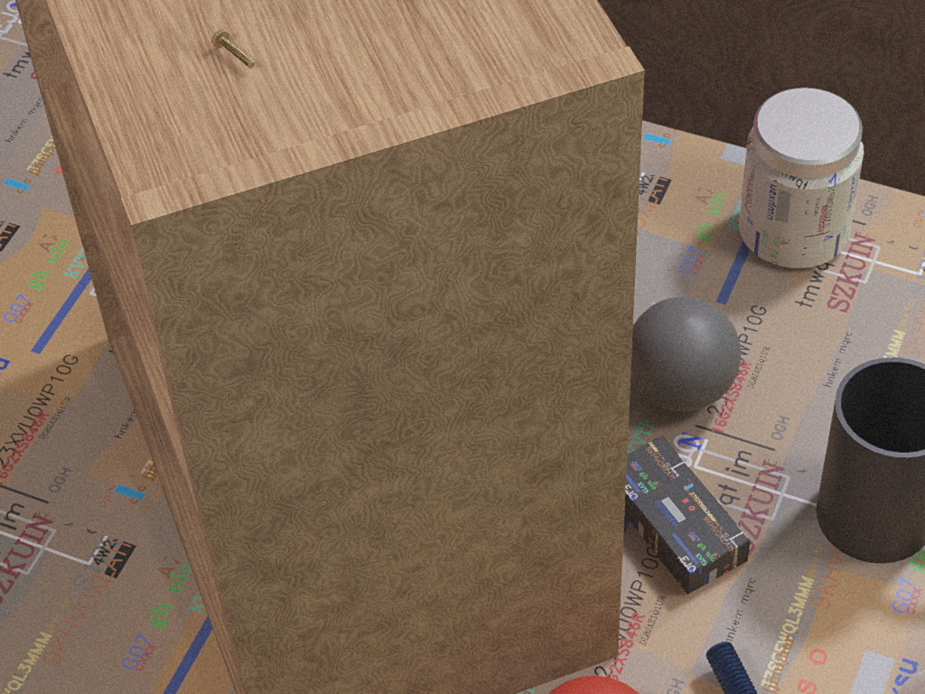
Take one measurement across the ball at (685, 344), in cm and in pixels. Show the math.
Actual size ≈ 6.5 cm
Endpoints: (683, 410), (688, 297)
Apparent size = √((688 − 683)² + (410 − 297)²) = 113 px
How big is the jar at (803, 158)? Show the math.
Actual size ≈ 11.0 cm
Endpoints: (790, 266), (812, 89)
Apparent size = √((812 − 790)² + (266 − 89)²) = 178 px
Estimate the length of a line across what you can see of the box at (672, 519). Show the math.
Actual size ≈ 4.4 cm
Endpoints: (646, 540), (708, 491)
Apparent size = √((708 − 646)² + (540 − 491)²) = 79 px
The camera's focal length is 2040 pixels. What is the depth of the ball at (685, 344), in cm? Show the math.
Depth = focal length × actual size ÷ apparent size = 2040 × 6.5 ÷ 113 = 117.3 cm
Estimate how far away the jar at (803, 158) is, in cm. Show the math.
Depth = focal length × actual size ÷ apparent size = 2040 × 11.0 ÷ 178 = 126.1 cm
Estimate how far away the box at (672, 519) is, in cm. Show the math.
Depth = focal length × actual size ÷ apparent size = 2040 × 4.4 ÷ 79 = 113.6 cm
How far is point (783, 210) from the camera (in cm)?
122.3
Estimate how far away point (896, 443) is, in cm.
114.5
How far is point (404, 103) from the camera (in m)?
0.757
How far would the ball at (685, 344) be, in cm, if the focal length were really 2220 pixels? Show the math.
Depth = focal length × actual size ÷ apparent size = 2220 × 6.5 ÷ 113 = 127.7 cm
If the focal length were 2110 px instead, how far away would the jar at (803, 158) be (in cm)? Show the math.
Depth = focal length × actual size ÷ apparent size = 2110 × 11.0 ÷ 178 = 130.4 cm
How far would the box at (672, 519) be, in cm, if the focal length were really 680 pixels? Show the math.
Depth = focal length × actual size ÷ apparent size = 680 × 4.4 ÷ 79 = 37.9 cm
